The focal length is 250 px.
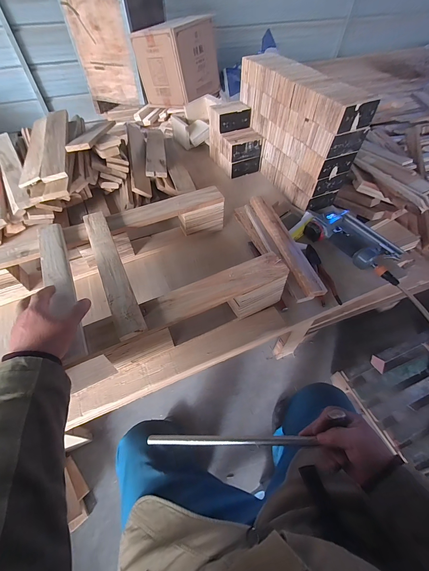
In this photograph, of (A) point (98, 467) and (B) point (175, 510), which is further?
(A) point (98, 467)

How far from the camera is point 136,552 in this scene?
0.426m

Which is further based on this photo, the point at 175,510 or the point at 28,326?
the point at 175,510

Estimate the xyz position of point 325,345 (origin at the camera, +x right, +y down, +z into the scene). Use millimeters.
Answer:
(524, 284, 1206)

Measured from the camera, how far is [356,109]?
23.92 inches

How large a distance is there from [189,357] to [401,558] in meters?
0.427

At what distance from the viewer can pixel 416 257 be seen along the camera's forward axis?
125.4cm

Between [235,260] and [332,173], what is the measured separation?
0.382 m

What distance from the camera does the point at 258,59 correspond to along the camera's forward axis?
0.807 meters

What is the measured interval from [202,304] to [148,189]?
48.3 centimetres

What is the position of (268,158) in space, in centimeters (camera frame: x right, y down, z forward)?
(19.1, -44.9, 89.8)

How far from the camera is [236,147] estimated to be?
869mm

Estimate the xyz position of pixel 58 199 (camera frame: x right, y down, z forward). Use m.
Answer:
(-0.434, -0.239, 0.711)

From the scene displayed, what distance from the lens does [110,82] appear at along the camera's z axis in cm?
166.1

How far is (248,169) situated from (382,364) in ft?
3.107

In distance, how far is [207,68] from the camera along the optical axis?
146.6 centimetres

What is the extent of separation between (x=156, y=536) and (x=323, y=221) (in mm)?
792

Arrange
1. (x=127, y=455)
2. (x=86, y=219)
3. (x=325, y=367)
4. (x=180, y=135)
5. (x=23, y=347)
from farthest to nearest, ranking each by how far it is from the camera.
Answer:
(x=325, y=367)
(x=180, y=135)
(x=86, y=219)
(x=127, y=455)
(x=23, y=347)

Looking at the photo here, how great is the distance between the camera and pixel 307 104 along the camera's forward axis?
0.677 metres

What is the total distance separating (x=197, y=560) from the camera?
0.374 meters

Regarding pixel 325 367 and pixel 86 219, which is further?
pixel 325 367

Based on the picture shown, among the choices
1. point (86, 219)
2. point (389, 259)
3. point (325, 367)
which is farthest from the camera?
point (325, 367)

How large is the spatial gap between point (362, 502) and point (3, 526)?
1.543ft
